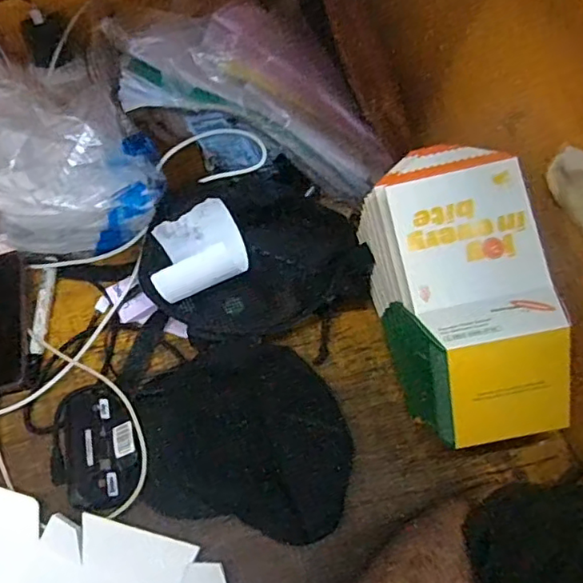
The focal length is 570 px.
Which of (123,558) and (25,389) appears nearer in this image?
(123,558)

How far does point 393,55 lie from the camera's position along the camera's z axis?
648 mm

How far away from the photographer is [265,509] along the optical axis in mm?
502

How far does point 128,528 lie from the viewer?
0.482 metres

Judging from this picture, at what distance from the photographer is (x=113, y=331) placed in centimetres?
60.6

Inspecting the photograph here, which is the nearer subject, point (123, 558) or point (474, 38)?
point (123, 558)

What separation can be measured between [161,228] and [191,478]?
24.7 cm

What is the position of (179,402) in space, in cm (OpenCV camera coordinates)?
(-11.0, 11.0, 55.2)

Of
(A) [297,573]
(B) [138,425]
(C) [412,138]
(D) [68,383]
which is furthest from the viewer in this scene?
(C) [412,138]

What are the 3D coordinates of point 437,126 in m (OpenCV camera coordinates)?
(0.155, -0.174, 0.625)

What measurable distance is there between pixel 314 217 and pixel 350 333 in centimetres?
13.1

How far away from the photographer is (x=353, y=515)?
509 millimetres

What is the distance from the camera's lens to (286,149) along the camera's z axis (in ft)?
2.008

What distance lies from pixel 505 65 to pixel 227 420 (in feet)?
1.320

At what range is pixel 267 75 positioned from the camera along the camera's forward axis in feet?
1.988

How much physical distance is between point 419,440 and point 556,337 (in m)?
0.183

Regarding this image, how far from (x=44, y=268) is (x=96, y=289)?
0.211 feet

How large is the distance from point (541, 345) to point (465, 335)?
0.053 metres

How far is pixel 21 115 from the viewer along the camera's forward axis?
1.601 feet

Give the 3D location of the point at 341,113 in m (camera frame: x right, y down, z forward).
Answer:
(0.054, -0.196, 0.648)

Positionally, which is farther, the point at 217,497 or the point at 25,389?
the point at 25,389

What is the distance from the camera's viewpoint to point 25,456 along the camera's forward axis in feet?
1.754

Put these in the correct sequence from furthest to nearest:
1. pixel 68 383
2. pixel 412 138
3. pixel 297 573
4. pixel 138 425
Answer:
pixel 412 138, pixel 68 383, pixel 138 425, pixel 297 573
